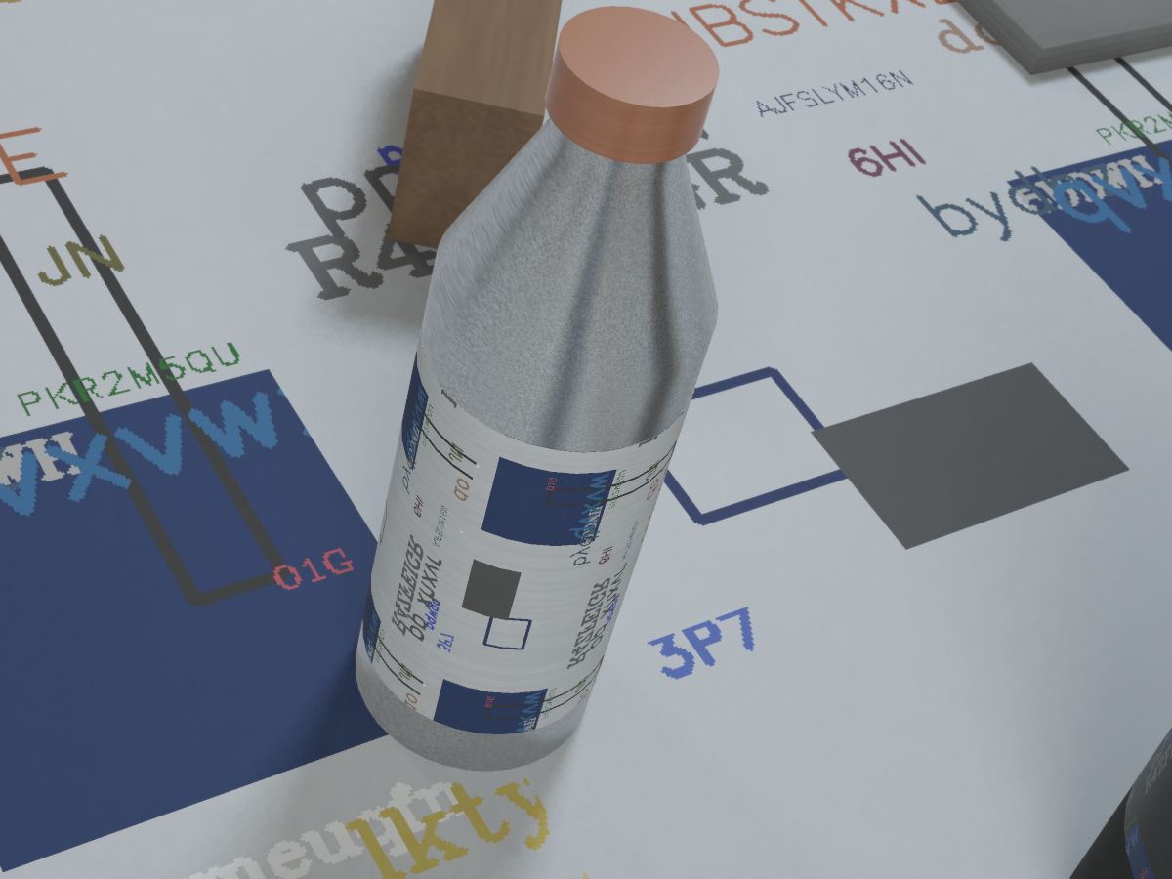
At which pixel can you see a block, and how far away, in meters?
(471, 107), 0.578 meters

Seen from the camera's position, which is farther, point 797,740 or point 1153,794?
point 797,740

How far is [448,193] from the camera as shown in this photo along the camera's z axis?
1.967 feet

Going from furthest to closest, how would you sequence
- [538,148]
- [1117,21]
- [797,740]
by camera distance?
1. [1117,21]
2. [797,740]
3. [538,148]

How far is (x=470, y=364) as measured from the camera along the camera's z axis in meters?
0.406

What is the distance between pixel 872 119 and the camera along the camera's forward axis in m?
0.705

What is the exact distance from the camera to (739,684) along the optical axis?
0.525 metres

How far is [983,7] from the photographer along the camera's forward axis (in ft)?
2.480

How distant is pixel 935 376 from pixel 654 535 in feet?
0.385

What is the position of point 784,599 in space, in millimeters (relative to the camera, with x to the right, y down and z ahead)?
(52, 42, 547)

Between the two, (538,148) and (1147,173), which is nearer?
(538,148)

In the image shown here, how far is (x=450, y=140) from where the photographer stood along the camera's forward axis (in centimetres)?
58.6

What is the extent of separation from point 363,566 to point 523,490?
0.116 metres

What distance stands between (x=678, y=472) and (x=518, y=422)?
0.168 meters

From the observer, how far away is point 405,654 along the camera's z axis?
18.54 inches

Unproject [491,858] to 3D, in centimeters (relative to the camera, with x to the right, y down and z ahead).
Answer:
(-2.1, 9.5, 47.5)

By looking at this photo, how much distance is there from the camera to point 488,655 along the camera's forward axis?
0.459 m

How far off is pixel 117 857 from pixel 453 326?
0.146 metres
